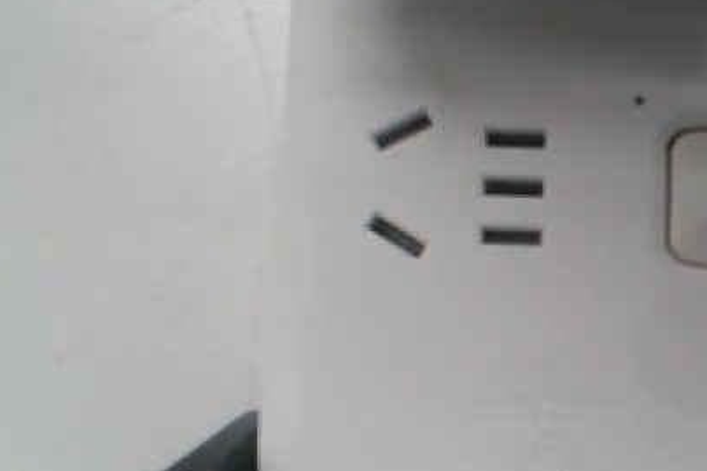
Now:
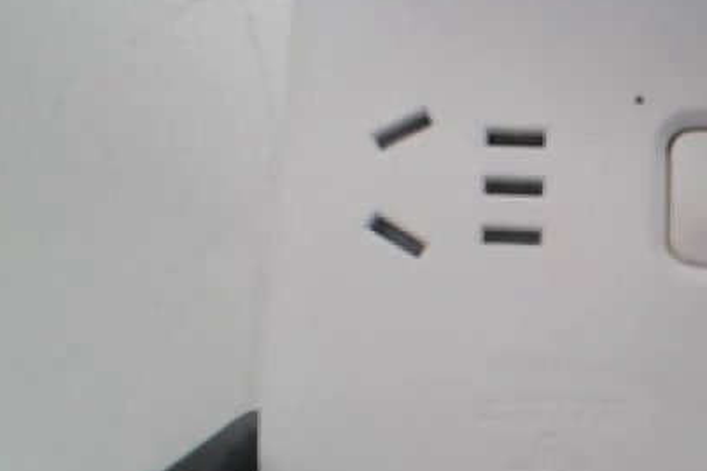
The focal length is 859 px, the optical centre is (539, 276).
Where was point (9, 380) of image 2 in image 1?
[7, 379]
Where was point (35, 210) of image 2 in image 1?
[34, 208]
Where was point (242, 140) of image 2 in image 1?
[241, 138]
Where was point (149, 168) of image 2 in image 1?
[148, 166]
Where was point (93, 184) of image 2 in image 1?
[92, 182]
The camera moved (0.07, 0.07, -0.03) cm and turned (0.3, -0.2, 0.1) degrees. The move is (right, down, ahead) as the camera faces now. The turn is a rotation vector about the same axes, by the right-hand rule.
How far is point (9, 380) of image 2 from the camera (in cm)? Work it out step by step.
In image 1: (7, 379)
Lens distortion: too large to triangulate
Depth ≈ 12.8 cm
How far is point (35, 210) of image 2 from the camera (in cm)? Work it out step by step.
In image 1: (34, 208)
Lens distortion: too large to triangulate
Depth ≈ 13.2 cm
